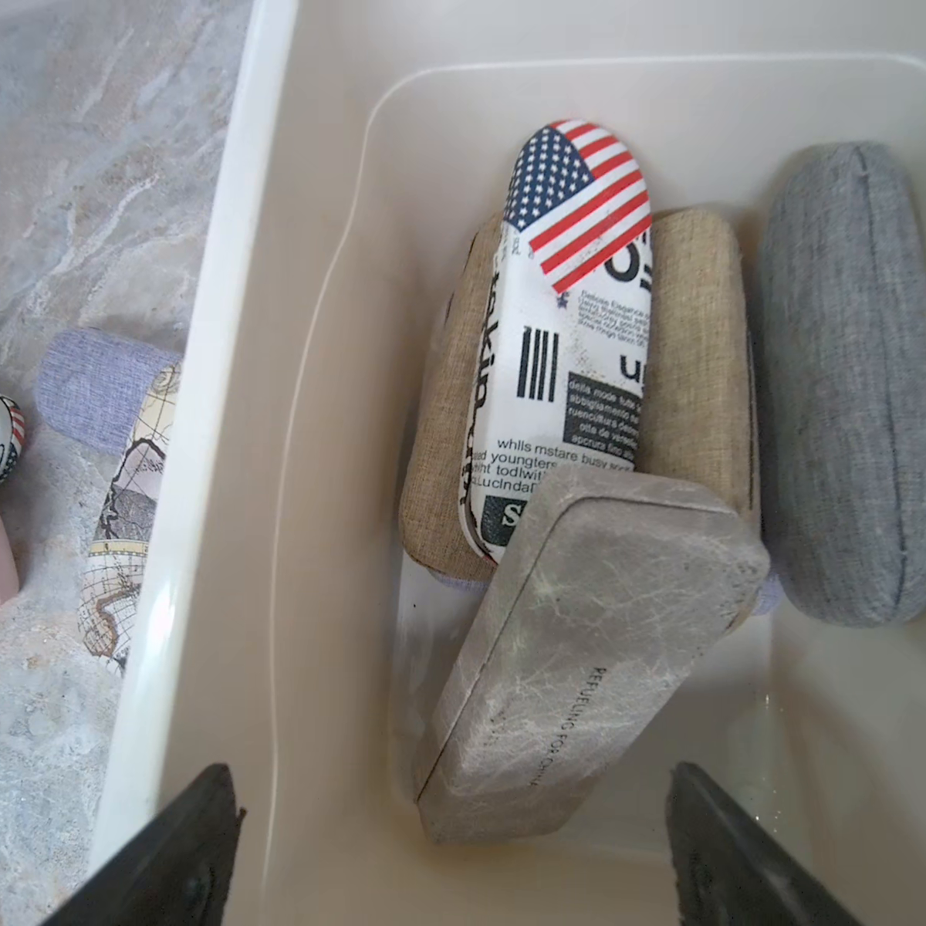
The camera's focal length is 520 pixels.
Along the image's vertical axis, the grey felt-textured rectangular case seen at 592,640 is displaced from the grey fabric rounded case seen at 849,386 in this direction: down.
The tan linen case seen at 697,359, as compared with the grey fabric rounded case seen at 849,386, is found further to the left in the image.
Pushing the tan linen case seen at 697,359 to the cream-white rectangular plastic tub seen at 201,415 moves it, in depth from the camera, closer
